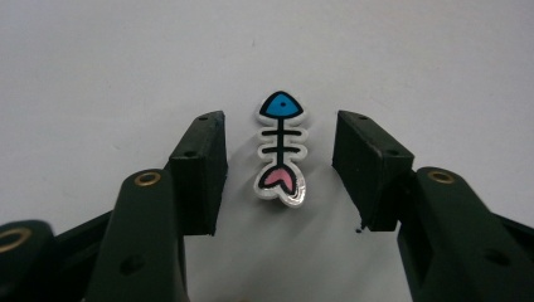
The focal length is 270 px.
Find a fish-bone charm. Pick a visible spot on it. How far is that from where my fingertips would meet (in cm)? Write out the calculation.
Where the fingertips would meet: pixel (279, 139), depth ≈ 10.8 cm
Fish-bone charm: pixel (281, 183), depth ≈ 9.9 cm
Forward = object depth − fingertip depth = 9.9 − 10.8 = -0.9 cm
Right of the fingertips ≈ 0.0 cm
Down from the fingertips ≈ 1.6 cm
Straight-line distance = √(forward² + right² + down²) = √((-0.9)² + 0.0² + 1.6²) = 1.8 cm
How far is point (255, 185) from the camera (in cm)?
10.0
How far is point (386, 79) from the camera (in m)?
0.132
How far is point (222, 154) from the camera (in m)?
0.095
